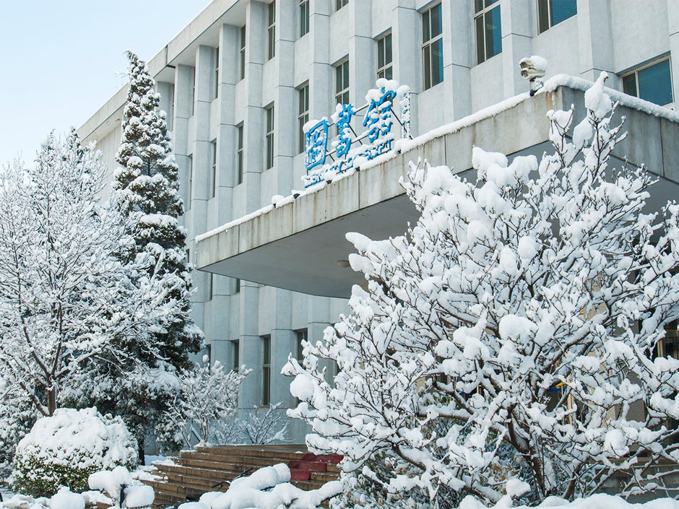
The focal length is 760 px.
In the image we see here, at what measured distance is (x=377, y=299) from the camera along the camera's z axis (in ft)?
20.4

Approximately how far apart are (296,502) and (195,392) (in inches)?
459

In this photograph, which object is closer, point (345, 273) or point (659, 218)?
point (659, 218)

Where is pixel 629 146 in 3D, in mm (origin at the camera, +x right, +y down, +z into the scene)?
(3187, -1183, 8417)

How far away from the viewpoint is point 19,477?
12.4 meters

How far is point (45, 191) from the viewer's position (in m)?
17.0

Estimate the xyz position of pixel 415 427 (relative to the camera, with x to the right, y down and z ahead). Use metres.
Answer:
(0.59, 1.35, 5.96)

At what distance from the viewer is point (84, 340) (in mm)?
17171

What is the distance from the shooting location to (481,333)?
5482 mm

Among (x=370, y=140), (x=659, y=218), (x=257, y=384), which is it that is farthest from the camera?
(x=257, y=384)

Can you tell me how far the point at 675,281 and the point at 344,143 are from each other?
24.3 ft

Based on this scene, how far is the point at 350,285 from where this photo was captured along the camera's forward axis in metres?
15.8

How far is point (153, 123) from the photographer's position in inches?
864

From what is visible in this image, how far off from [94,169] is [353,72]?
22.8 ft

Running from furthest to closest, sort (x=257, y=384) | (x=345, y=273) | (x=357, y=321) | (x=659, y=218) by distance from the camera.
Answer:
(x=257, y=384), (x=345, y=273), (x=659, y=218), (x=357, y=321)

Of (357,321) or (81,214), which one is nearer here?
(357,321)

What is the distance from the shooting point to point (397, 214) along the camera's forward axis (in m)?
11.0

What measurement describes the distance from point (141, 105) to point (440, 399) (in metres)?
17.6

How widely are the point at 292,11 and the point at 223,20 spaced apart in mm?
3770

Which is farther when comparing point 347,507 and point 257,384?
point 257,384

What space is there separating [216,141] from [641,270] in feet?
73.7

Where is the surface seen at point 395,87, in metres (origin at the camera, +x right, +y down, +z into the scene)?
(0.84, -2.49, 11.42)

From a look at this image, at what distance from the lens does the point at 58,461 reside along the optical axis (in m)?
12.2
